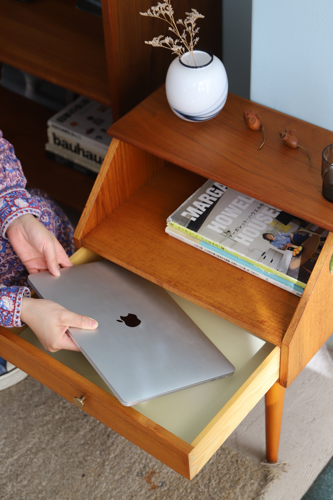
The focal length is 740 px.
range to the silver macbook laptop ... 42.2 inches.
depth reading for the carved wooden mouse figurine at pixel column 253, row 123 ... 43.7 inches.
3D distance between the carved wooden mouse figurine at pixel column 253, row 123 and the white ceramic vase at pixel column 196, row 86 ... 4.0 inches.
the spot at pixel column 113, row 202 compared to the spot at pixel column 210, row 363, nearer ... The spot at pixel column 210, row 363.
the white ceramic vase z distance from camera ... 42.8 inches.
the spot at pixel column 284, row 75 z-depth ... 44.2 inches.
